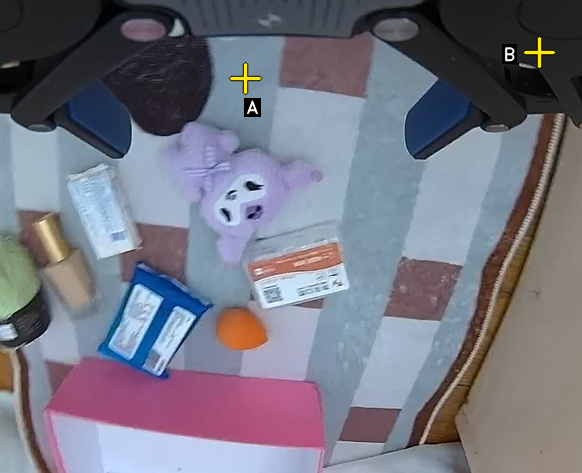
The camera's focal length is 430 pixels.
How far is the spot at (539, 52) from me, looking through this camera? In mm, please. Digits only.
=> 64
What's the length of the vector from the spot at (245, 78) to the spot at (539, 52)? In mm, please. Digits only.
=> 268
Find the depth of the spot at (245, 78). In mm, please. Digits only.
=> 306
